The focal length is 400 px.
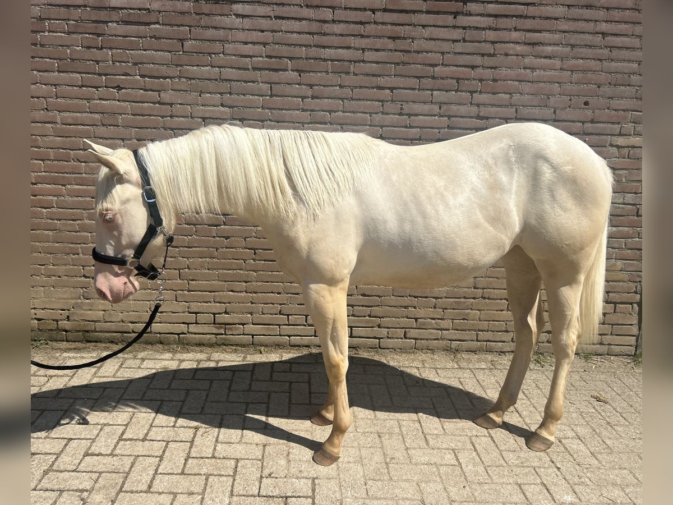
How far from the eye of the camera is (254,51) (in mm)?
3475

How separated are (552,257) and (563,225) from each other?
0.21 meters

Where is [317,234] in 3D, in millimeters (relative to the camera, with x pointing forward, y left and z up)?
(2285, 109, 103)

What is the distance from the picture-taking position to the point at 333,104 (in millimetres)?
3564

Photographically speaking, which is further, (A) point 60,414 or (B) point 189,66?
(B) point 189,66

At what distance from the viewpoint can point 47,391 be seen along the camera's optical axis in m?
3.04

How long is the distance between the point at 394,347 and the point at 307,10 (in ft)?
10.3

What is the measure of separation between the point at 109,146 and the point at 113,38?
2.97 ft

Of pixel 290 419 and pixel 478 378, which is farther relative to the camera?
pixel 478 378

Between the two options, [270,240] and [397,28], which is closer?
[270,240]

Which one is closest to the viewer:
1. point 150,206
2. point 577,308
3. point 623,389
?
point 150,206

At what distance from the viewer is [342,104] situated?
3.56 metres

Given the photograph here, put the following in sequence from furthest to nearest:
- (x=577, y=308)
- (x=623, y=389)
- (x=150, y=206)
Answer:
(x=623, y=389) → (x=577, y=308) → (x=150, y=206)

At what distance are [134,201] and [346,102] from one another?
6.88 feet

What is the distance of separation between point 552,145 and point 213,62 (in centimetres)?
277

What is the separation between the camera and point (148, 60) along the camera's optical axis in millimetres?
3479

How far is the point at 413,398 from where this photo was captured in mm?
3189

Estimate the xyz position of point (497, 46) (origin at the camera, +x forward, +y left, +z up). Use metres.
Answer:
(3.54, -1.41, 1.80)

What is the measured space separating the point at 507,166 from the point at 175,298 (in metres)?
3.04

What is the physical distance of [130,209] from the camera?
218 centimetres

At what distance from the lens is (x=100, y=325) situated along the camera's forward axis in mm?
3814

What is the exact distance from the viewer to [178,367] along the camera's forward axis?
3510mm

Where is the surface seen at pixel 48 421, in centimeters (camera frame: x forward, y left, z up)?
(269, 192, -112)
